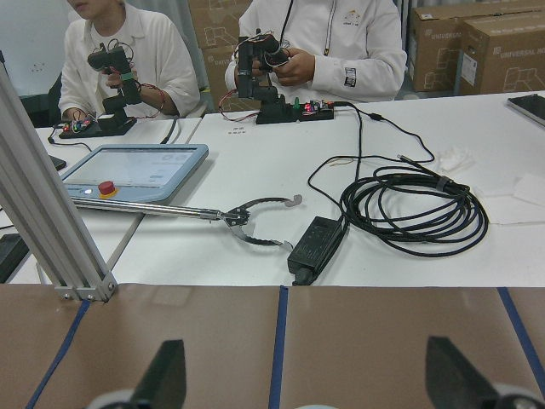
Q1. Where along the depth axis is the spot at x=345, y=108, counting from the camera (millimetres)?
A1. 1015 mm

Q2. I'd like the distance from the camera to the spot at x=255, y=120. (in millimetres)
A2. 1031 mm

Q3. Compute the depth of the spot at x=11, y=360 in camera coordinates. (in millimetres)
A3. 434 mm

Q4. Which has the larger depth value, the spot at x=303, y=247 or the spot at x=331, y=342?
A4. The spot at x=303, y=247

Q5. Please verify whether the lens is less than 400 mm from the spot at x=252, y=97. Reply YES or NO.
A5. NO

